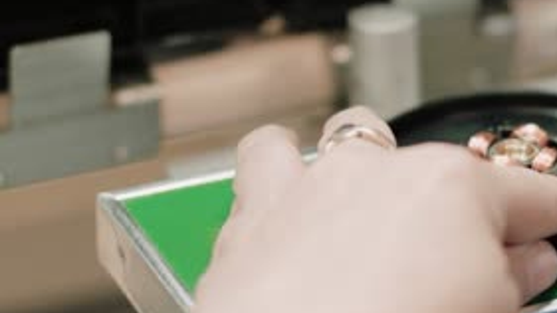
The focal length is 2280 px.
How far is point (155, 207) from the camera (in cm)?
76.4
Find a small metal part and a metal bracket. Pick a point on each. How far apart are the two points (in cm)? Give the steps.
Small metal part: at (385, 60), depth ≈ 88.0 cm
Metal bracket: at (454, 28), depth ≈ 92.8 cm
Gap across the image ≈ 3.1 cm
Depth gap = 92.8 - 88.0 = 4.8 cm
Straight-line distance = √(gap across the image² + depth gap²) = √(3.1² + 4.8²) = 5.7 cm
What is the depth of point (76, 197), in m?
0.881
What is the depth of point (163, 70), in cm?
86.3
